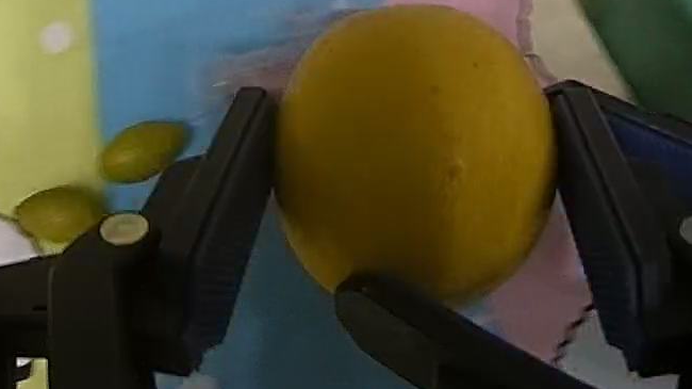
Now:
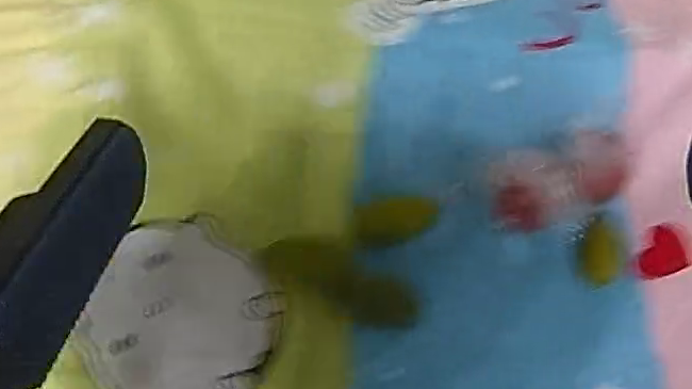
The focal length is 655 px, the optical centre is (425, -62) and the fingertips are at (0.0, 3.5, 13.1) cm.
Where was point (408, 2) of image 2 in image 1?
out of view
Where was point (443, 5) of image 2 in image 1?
out of view
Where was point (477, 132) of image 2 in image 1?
[215, 39]
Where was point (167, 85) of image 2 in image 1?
out of view
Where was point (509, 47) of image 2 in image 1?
out of view
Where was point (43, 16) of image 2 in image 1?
out of view
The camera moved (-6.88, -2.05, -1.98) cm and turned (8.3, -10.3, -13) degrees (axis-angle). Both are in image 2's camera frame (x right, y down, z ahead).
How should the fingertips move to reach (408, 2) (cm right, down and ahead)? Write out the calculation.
Match in image 1: out of view, so can't triangulate
Depth by eye: about 28.1 cm
Right of the camera = (x - centre x) * depth / focal length = (408 - 425) * 28.1 / 655 = -0.7 cm
Down from the camera = (y - centre y) * depth / focal length = (2 - (-62)) * 28.1 / 655 = 2.7 cm
From the fingertips = (right, down, depth) - fingertips = (-0.7, 2.7, 28.1) - (0.0, 3.5, 13.1) = (-0.7, -0.8, 15.0) cm
Is that point where the fingertips would close? no
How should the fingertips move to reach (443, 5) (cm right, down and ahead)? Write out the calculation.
Match in image 1: out of view, so can't triangulate
Depth by eye: about 28.7 cm
Right of the camera = (x - centre x) * depth / focal length = (443 - 425) * 28.7 / 655 = 0.8 cm
Down from the camera = (y - centre y) * depth / focal length = (5 - (-62)) * 28.7 / 655 = 2.9 cm
From the fingertips = (right, down, depth) - fingertips = (0.8, 2.9, 28.7) - (0.0, 3.5, 13.1) = (0.8, -0.6, 15.6) cm
Is that point where the fingertips would close? no
